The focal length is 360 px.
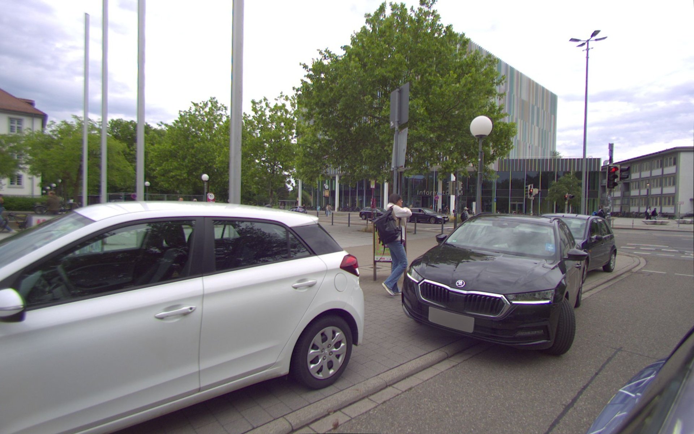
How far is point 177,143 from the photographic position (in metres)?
36.0

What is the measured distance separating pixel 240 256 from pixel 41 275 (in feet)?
5.34

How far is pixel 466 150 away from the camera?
17589 mm

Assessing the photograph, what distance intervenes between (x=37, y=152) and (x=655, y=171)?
283ft

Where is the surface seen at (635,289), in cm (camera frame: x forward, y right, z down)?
(727, 593, 150)

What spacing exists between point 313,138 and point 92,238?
16107 mm

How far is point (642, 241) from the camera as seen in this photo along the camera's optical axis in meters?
17.7

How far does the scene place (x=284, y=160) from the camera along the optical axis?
2708 cm

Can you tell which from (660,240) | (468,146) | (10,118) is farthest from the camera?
(10,118)

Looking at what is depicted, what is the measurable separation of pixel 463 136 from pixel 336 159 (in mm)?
7837

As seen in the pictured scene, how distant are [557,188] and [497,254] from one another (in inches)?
1956

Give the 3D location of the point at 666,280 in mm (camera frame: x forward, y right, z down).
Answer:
(8298, 7497, 1500)

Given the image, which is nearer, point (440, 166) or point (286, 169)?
point (440, 166)

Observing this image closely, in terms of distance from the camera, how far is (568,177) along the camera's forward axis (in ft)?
150

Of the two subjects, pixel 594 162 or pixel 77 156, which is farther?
pixel 594 162

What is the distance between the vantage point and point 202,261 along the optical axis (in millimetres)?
3706

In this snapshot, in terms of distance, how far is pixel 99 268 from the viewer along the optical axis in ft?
10.4

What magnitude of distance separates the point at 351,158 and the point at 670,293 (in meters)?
13.5

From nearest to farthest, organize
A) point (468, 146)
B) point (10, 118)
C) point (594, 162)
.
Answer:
point (468, 146) < point (10, 118) < point (594, 162)

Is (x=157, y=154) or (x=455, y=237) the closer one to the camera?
(x=455, y=237)

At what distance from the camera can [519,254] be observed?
14.1 ft

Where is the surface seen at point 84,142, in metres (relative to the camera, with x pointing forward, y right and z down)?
(16.98, -12.22, -3.21)

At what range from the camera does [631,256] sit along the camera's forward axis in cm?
1243
